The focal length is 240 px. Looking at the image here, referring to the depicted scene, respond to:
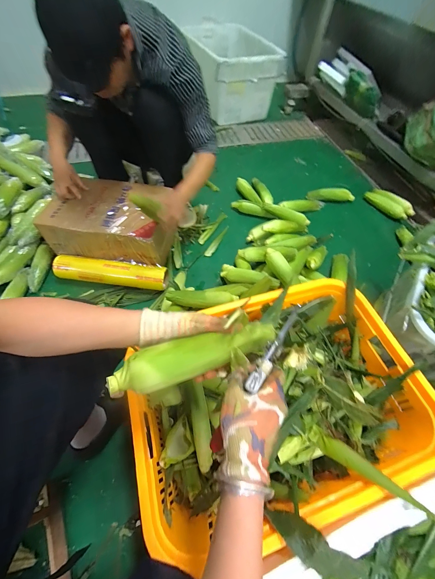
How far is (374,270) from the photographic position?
1.044 m

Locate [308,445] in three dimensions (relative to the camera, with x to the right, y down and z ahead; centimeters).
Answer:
(18.3, 31.2, 47.7)

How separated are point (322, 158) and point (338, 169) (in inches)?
4.63

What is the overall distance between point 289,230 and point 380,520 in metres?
0.901

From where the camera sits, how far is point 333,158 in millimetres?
1452

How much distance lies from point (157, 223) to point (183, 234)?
0.995ft

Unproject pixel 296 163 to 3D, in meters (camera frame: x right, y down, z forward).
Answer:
(0.489, -0.781, 1.477)

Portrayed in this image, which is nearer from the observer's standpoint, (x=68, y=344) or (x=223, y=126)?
(x=68, y=344)

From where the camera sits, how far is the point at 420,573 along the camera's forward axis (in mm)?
472

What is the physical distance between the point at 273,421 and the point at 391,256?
43.64 inches

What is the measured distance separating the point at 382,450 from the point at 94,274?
3.275 ft

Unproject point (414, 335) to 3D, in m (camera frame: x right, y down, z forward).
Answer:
(0.497, 0.117, 0.603)

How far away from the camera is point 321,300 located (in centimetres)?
66.1

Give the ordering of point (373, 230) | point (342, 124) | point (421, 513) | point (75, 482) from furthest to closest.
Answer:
point (342, 124), point (373, 230), point (75, 482), point (421, 513)

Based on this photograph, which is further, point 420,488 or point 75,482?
point 75,482

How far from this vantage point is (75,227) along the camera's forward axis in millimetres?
829

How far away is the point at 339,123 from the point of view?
1726 millimetres

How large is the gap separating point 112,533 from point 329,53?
270.6 cm

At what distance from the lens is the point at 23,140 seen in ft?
4.397

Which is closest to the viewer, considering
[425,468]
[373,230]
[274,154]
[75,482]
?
[425,468]

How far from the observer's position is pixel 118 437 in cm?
66.0

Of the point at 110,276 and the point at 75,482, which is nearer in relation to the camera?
the point at 75,482

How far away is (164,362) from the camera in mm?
318
